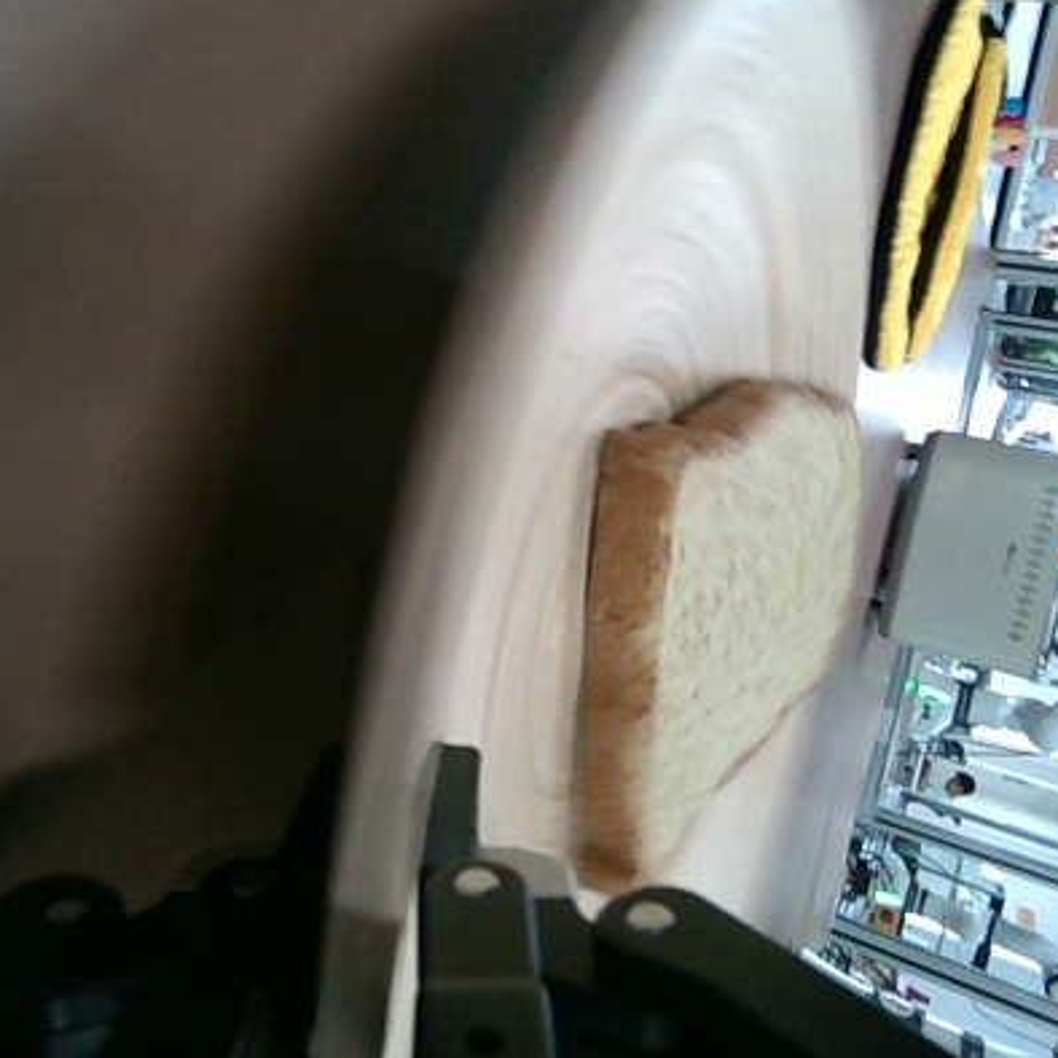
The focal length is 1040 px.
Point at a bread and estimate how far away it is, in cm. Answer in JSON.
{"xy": [726, 514], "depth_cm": 25.6}
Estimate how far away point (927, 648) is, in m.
1.156
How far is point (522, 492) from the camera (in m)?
0.205
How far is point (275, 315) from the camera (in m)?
0.148
